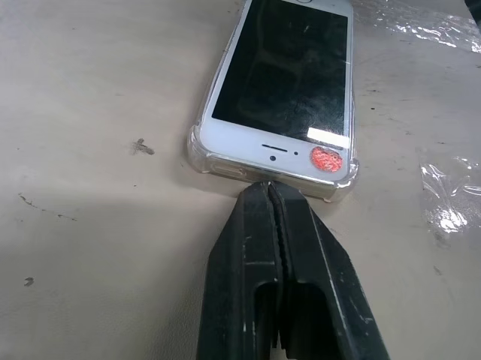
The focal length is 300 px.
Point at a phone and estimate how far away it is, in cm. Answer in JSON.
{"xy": [278, 114], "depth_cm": 11.1}
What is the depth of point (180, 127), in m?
0.11
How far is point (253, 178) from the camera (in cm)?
10.1
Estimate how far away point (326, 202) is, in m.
0.10
